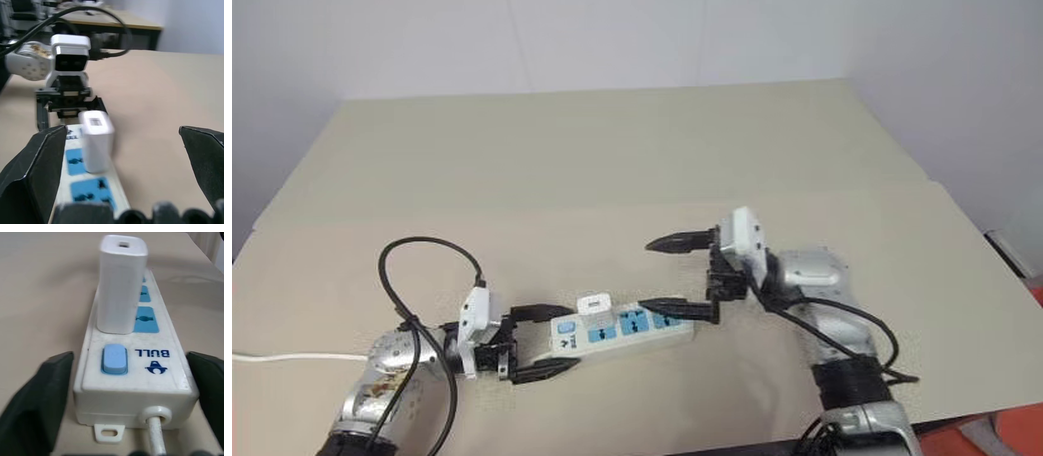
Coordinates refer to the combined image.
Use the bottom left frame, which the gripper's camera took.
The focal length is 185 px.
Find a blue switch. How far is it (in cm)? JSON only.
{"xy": [115, 358], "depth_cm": 9.2}
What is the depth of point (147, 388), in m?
0.084
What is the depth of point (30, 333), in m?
0.158
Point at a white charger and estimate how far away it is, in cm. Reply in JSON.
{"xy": [121, 283], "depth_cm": 8.7}
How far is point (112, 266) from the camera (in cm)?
8.3
